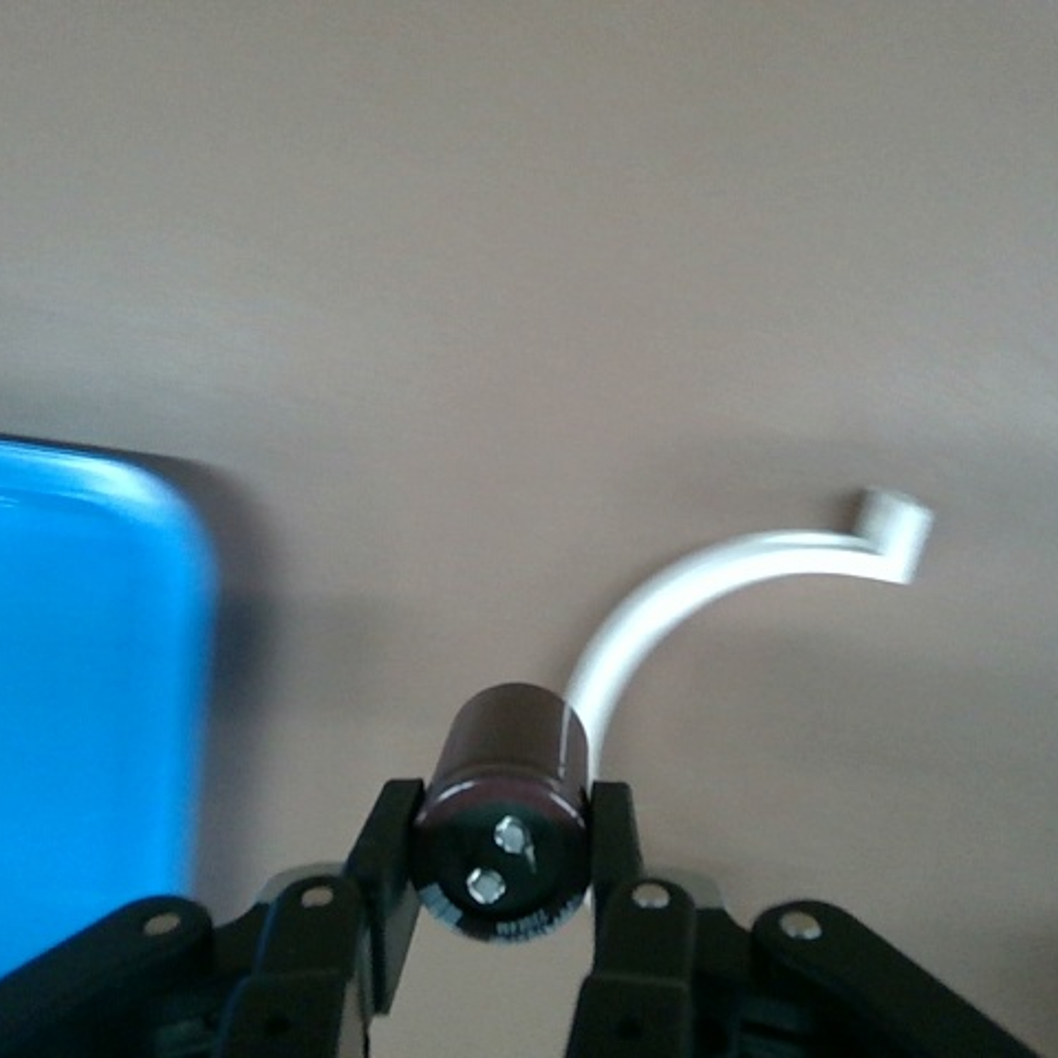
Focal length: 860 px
If I add a logo on one half, which half makes it overlap the part of the blue tray at (x=29, y=585), left or right? -> Left
If one arm comes in from the left edge of the photo and another from the right, which arm is farther from the blue tray at (x=29, y=585), left or right? -> Right
